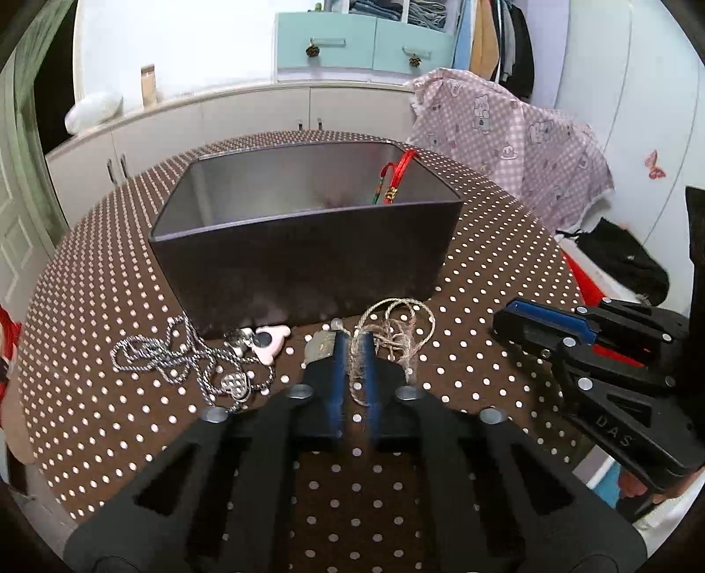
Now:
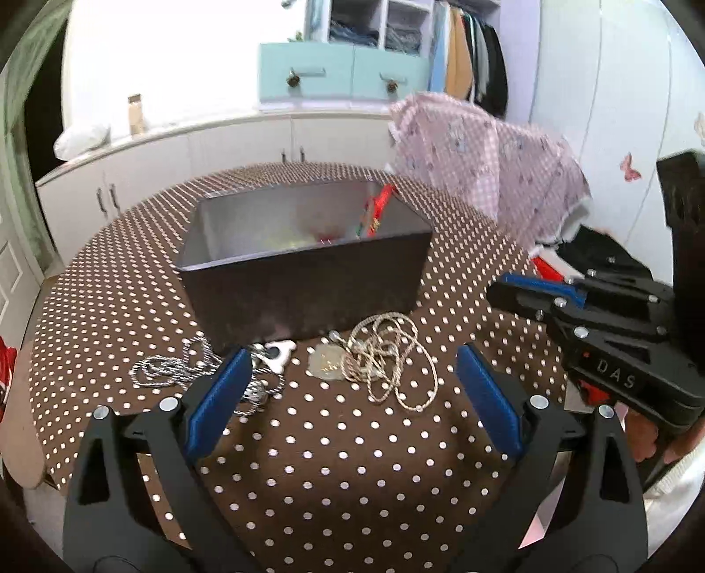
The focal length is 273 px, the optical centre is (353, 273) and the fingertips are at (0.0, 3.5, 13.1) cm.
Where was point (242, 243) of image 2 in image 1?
[238, 208]
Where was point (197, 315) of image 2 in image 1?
[175, 296]
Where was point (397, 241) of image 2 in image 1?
[418, 211]
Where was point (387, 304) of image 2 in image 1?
[402, 288]
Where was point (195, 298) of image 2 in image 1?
[170, 272]
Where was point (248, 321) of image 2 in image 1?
[236, 300]
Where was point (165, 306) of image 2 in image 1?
[154, 280]
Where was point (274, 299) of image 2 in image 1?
[268, 276]
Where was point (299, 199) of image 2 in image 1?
[306, 161]
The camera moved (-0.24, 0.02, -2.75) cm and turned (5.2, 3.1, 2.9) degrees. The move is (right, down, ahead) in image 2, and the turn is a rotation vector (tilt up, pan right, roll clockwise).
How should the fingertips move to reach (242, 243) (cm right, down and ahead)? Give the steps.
Match in image 1: (238, 208)
Lens distortion: too large to triangulate
Depth ≈ 20.6 cm
Right of the camera ≈ -9.0 cm
Down from the camera ≈ -2.4 cm
From the fingertips = (right, down, depth) - fingertips = (-9.0, -2.4, 20.6) - (0.0, 3.5, 13.1) = (-9.0, -5.9, 7.5) cm
Between the fingers? no
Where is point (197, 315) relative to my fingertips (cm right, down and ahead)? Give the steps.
Match in image 1: (175, 296)
Lens distortion: too large to triangulate
Depth ≈ 12.4 cm
Right of the camera ≈ -8.2 cm
Down from the camera ≈ 2.2 cm
From the fingertips = (right, down, depth) - fingertips = (-8.2, 2.2, 12.4) - (0.0, 3.5, 13.1) = (-8.2, -1.3, -0.7) cm
Between the fingers? no
